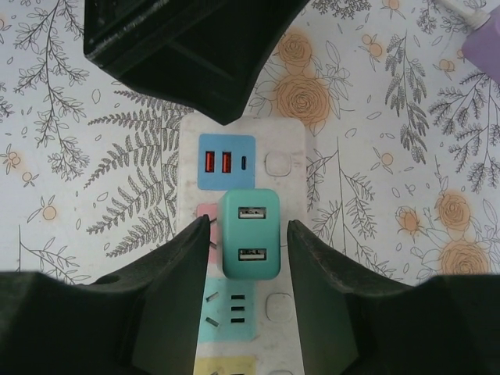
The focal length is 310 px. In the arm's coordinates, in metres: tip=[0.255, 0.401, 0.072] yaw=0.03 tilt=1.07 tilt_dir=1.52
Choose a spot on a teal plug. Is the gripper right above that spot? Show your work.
Teal plug: pixel (248, 250)
Spot straight below the gripper: (247, 225)
Gap right in the image ≈ -0.001 m
Gap up in the image ≈ -0.012 m
Image right, in the arm's axes = (cos(yaw), sin(yaw)) = (cos(0.03), sin(0.03)) = (1.000, 0.030)
Image up, in the arm's axes = (-sin(yaw), cos(yaw)) = (-0.030, 1.000)
Move = gap right × image right + gap up × image up = -0.001 × (1.000, 0.030) + (-0.012) × (-0.030, 1.000) = (-0.001, -0.012) m
Target = tip + move = (0.255, 0.401) + (-0.001, -0.012) = (0.254, 0.389) m
Distance to move = √((-0.001)² + (-0.012)²) = 0.012 m
Lined up (within 0.02 m)? 0.012 < 0.02, so yes
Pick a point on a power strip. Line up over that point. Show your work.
Power strip: pixel (273, 347)
Spot straight below the gripper: (247, 225)
Gap right in the image ≈ 0.020 m
Gap up in the image ≈ -0.066 m
Image right, in the arm's axes = (cos(yaw), sin(yaw)) = (cos(0.03), sin(0.03)) = (1.000, 0.030)
Image up, in the arm's axes = (-sin(yaw), cos(yaw)) = (-0.030, 1.000)
Move = gap right × image right + gap up × image up = 0.020 × (1.000, 0.030) + (-0.066) × (-0.030, 1.000) = (0.022, -0.065) m
Target = tip + move = (0.255, 0.401) + (0.022, -0.065) = (0.277, 0.336) m
Distance to move = √(0.022² + (-0.065)²) = 0.069 m
Already lined up (within 0.02 m)? 0.069 ≥ 0.02, so no
